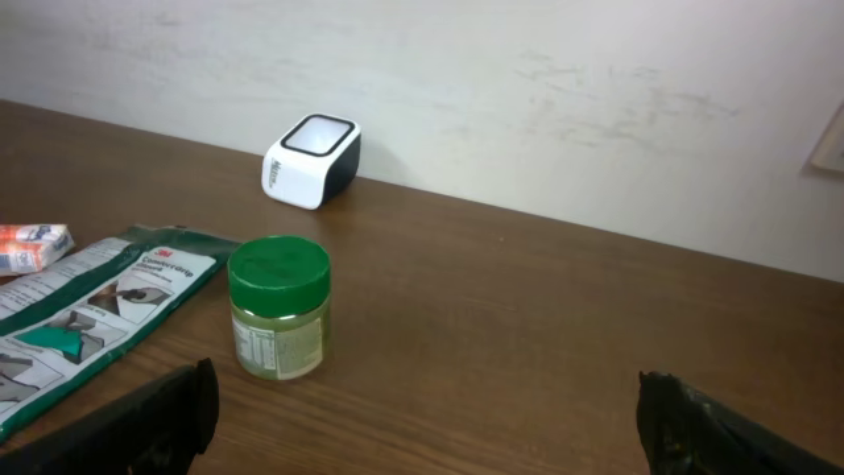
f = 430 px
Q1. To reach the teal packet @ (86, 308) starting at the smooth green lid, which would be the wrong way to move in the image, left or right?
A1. right

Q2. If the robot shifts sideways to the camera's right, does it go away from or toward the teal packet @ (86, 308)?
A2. away from

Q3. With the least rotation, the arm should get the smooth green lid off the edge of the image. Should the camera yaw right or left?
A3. right

